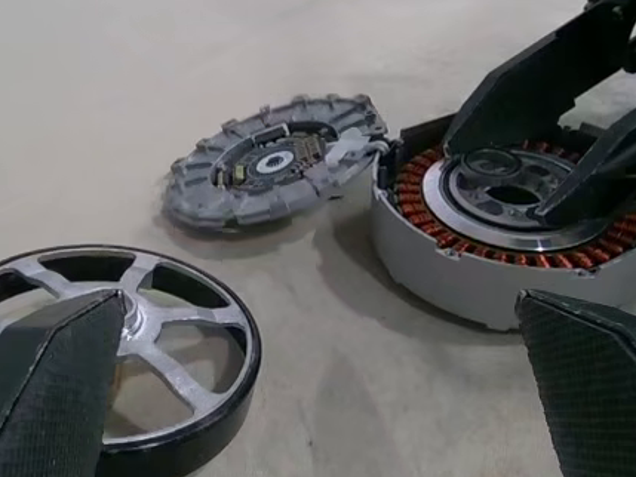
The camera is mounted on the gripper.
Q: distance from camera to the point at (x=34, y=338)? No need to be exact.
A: 7 cm
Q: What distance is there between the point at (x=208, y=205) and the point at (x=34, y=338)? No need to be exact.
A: 14 cm
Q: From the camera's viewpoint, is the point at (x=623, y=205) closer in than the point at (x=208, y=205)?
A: yes
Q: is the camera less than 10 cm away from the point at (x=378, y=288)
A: no
